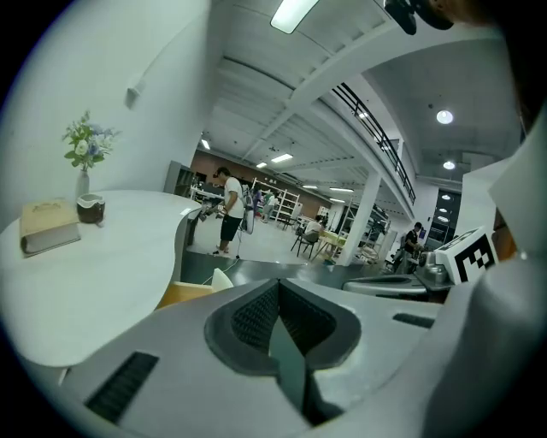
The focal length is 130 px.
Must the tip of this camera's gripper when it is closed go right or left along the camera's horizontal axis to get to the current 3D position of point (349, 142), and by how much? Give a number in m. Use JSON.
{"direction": "right", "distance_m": 1.319}

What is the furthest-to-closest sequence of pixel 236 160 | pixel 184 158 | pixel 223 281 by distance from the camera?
1. pixel 236 160
2. pixel 184 158
3. pixel 223 281

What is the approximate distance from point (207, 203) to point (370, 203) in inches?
228.83

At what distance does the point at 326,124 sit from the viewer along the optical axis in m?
1.72

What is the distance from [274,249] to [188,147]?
2.83 metres

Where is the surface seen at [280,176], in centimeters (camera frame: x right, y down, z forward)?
(19.5, -155.9, 486.2)

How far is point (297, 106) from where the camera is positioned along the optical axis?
5.018 feet

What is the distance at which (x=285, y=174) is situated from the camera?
4881mm

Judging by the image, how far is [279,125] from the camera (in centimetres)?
227.9

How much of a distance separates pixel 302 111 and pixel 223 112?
207.3 cm

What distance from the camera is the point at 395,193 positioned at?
10.314 feet

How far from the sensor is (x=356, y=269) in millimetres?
2959

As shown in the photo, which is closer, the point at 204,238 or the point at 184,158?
the point at 184,158

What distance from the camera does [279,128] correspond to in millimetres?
2723

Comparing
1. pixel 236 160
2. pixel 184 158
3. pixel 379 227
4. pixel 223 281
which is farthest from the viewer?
pixel 236 160

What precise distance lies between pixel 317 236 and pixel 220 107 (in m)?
4.01

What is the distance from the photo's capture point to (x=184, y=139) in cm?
132.8

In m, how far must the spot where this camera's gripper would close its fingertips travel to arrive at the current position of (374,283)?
0.12

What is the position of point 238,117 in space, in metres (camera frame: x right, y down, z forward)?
(-0.889, -2.399, 2.608)

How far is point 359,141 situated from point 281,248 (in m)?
3.10

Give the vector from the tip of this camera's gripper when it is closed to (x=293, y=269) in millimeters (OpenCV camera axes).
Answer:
(288, 812, 1931)

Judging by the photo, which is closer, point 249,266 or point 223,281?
point 223,281

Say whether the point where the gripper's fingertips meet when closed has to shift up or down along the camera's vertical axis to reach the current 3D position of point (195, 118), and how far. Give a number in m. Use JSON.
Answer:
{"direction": "up", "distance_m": 1.405}

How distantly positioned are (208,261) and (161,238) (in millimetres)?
1302

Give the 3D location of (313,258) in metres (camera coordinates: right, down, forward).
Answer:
(1.011, 1.131, 3.318)

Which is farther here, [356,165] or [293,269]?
[356,165]

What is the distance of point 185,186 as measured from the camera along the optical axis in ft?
5.82
